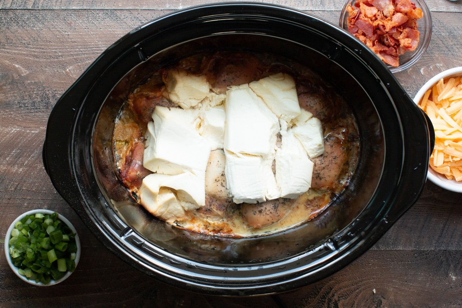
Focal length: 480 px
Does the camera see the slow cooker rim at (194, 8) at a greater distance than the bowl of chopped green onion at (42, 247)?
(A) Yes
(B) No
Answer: B
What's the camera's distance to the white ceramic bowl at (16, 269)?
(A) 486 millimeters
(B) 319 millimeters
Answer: A
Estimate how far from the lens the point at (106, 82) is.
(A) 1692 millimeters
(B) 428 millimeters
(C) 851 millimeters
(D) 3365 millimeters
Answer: B
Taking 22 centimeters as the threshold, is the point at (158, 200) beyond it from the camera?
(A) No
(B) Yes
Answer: B
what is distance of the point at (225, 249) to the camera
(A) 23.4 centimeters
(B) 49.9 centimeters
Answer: B
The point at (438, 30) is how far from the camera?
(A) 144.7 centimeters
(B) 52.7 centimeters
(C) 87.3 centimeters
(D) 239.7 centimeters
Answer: B
